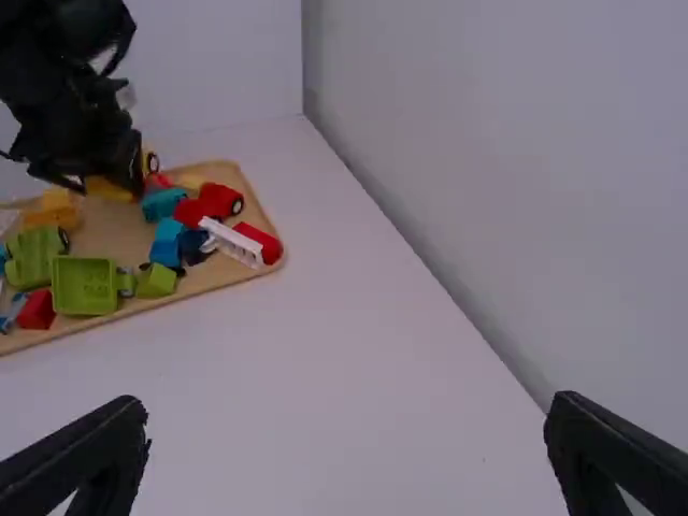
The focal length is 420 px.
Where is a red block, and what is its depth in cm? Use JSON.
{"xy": [37, 316], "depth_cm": 44.7}
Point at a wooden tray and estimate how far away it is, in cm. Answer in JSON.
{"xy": [115, 231], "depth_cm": 57.6}
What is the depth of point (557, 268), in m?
0.405
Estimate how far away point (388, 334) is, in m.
0.491
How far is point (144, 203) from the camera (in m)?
0.575
